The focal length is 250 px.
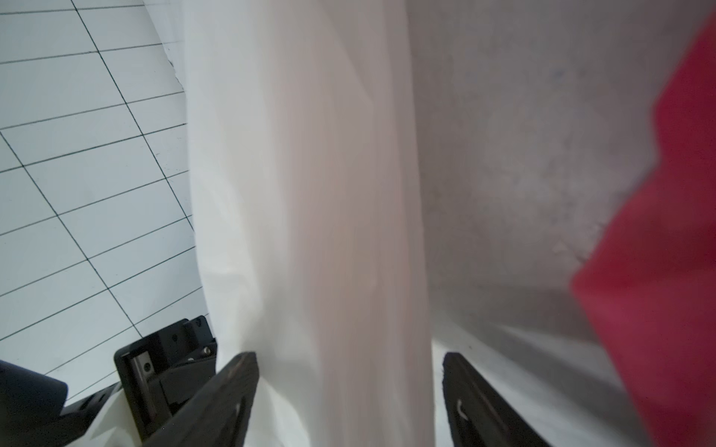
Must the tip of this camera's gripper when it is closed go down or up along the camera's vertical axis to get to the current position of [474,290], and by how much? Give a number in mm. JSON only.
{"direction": "up", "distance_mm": 29}

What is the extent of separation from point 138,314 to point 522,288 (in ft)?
2.164

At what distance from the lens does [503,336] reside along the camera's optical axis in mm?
86

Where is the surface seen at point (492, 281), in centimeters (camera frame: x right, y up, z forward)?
(4.6, -1.7, 8.1)

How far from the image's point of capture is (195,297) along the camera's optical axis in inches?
21.86

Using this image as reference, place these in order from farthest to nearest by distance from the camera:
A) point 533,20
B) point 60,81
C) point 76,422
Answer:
point 60,81, point 76,422, point 533,20

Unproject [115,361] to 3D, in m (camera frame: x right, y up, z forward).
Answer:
(-0.170, -0.092, 0.180)

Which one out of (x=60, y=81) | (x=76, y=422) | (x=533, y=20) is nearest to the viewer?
(x=533, y=20)

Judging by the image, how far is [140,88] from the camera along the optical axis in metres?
0.477

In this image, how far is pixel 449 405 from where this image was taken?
0.295 ft

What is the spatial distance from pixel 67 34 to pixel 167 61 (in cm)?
13.7

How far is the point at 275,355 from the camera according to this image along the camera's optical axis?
0.094 metres

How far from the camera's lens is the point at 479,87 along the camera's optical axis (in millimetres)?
61

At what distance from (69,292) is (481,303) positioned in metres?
0.659

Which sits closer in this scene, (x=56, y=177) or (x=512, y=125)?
(x=512, y=125)

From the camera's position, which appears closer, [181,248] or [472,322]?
[472,322]

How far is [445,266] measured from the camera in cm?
9.6

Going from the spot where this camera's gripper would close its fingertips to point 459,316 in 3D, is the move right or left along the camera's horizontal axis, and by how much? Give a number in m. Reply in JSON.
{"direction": "right", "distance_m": 0.043}

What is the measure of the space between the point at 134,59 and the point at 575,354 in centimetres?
69.7

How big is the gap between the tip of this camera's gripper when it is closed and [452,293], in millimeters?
47

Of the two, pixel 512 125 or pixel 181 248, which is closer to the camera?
pixel 512 125

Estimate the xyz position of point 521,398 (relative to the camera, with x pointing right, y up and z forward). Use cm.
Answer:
(6.2, -5.9, 9.1)

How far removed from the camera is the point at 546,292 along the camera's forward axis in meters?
0.068

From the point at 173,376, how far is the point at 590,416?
0.241 metres

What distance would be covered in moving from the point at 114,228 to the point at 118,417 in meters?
0.440

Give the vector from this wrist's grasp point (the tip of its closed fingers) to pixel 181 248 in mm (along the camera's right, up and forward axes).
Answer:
(-363, 2, 439)

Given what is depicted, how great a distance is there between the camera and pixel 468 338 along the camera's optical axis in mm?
102
